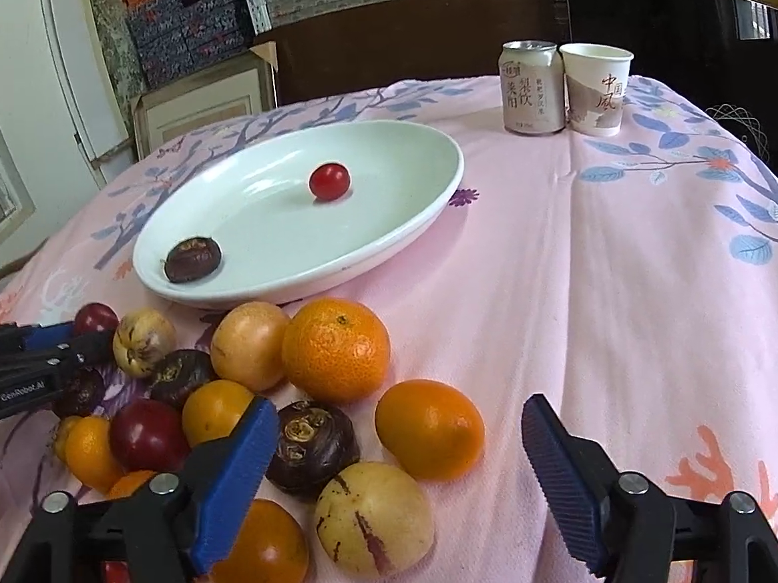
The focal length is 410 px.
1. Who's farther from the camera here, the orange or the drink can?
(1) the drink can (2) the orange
(1) the drink can
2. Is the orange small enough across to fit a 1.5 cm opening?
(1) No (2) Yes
(1) No
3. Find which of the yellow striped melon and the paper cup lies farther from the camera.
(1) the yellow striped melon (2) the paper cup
(2) the paper cup
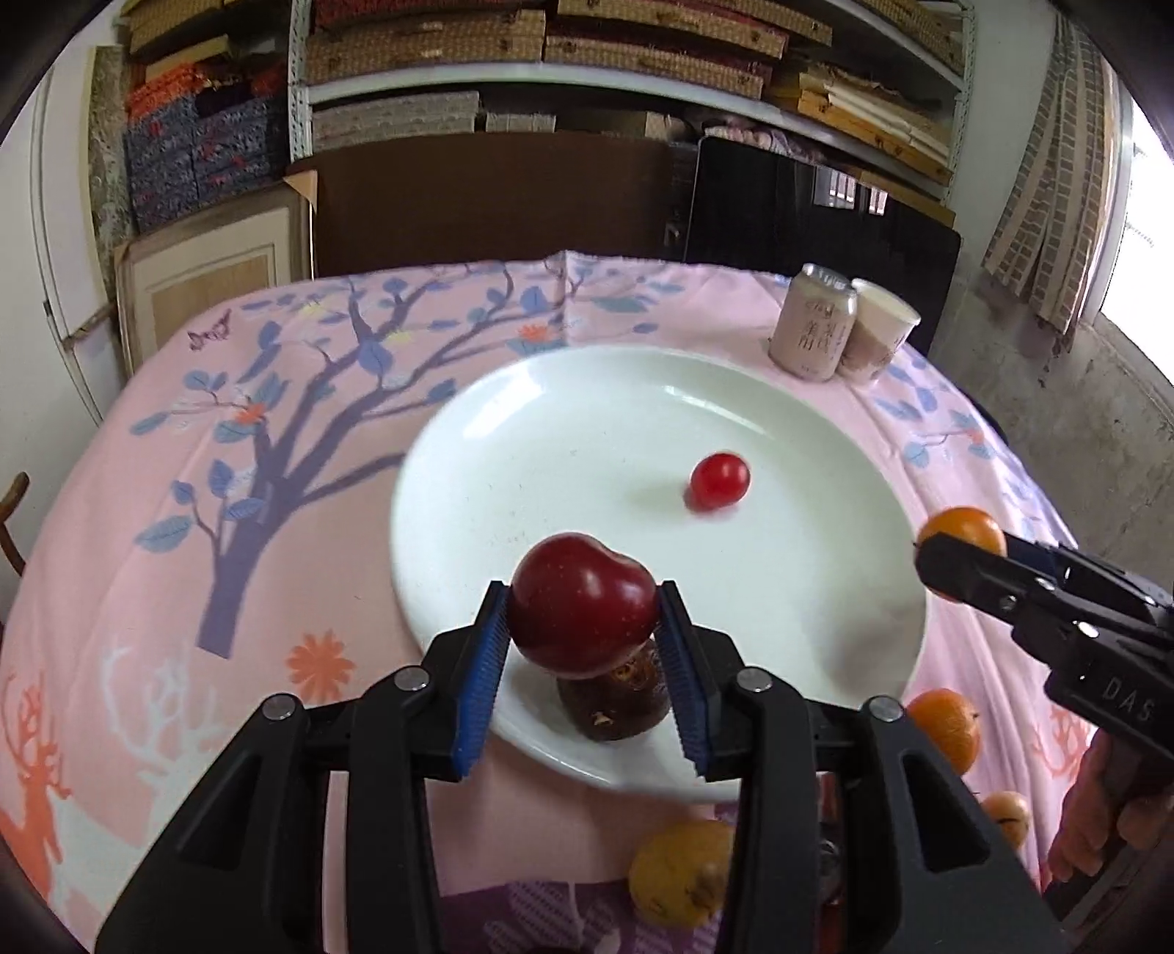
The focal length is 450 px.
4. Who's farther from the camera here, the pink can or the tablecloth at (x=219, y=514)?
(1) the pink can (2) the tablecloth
(1) the pink can
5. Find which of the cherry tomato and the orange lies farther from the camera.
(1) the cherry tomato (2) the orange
(1) the cherry tomato
